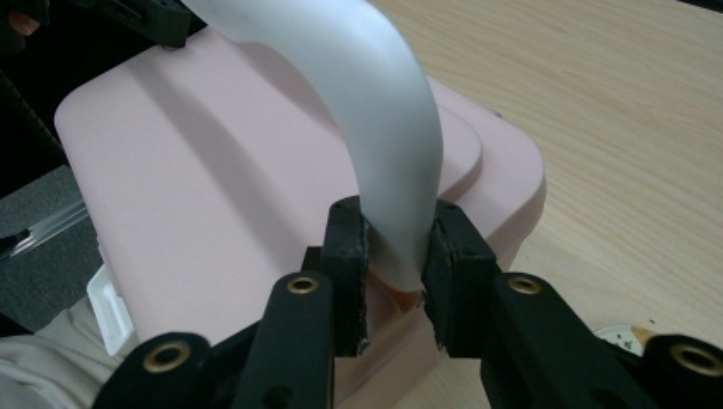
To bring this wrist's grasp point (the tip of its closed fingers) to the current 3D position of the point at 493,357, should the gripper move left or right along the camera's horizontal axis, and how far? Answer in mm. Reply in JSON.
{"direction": "right", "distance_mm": 17}

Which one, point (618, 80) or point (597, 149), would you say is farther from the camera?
point (618, 80)

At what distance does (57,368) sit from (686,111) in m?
0.586

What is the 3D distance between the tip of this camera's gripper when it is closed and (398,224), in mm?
25

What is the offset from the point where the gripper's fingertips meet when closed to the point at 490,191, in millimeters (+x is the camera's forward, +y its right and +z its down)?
(15, 36, -11)

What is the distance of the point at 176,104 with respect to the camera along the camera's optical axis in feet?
0.584

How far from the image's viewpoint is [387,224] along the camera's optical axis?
0.088 meters

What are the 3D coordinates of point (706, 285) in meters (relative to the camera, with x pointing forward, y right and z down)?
(0.237, 0.223, 0.053)

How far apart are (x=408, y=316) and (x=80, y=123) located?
187 mm

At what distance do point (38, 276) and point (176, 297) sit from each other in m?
1.337

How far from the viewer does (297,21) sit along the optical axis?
7.0cm

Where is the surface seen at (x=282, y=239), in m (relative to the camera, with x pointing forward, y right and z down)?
(0.119, -0.025, 0.011)

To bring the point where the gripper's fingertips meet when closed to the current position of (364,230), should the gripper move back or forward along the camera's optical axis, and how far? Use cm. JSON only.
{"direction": "back", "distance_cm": 2.6}

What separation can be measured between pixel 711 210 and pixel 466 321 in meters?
0.297

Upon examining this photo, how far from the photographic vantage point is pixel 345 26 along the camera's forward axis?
6.9 centimetres

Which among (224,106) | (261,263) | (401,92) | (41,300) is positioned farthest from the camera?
(41,300)

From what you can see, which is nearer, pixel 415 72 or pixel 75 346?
pixel 415 72

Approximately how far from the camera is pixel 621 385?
0.048m

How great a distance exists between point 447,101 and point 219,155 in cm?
10.4

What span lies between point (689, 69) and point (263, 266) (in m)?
0.432

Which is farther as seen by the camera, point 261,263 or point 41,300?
point 41,300

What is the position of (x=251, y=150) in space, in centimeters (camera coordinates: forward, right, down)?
(16.4, -4.8, -2.3)

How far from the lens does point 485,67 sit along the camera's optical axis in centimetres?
38.5

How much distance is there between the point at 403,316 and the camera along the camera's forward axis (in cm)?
10.1

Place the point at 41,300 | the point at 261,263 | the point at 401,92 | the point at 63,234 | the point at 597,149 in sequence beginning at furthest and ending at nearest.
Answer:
the point at 63,234 > the point at 41,300 > the point at 597,149 > the point at 261,263 > the point at 401,92

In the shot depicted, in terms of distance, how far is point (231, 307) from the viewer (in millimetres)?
99

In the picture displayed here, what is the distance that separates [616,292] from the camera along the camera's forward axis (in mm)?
243
